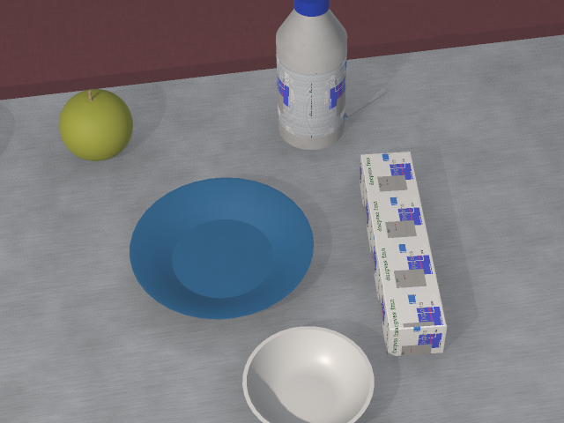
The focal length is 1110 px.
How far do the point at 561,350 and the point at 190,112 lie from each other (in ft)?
1.32

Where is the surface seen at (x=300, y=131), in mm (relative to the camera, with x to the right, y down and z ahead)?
(17, -71, 980)

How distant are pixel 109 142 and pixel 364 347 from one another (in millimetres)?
288

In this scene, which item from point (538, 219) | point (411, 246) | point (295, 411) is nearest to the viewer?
point (295, 411)

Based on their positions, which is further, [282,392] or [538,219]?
[538,219]

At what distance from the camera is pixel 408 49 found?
236.2 centimetres

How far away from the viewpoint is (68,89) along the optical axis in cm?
229.8

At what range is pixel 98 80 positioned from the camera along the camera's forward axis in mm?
2315

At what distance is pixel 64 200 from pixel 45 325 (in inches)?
5.23

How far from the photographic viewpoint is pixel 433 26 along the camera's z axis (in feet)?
7.91

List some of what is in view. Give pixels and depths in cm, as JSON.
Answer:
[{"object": "box", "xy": [401, 256], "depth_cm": 86.5}, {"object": "bowl", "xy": [307, 377], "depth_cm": 83.0}]

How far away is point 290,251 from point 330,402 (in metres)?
0.14

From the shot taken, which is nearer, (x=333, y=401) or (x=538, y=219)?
(x=333, y=401)

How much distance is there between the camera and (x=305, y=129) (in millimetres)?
976

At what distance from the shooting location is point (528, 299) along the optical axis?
34.65 inches

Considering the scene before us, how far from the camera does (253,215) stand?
0.93m

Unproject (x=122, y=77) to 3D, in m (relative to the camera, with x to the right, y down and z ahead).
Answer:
(-0.335, -0.280, 2.319)

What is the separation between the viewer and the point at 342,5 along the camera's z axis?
2466mm
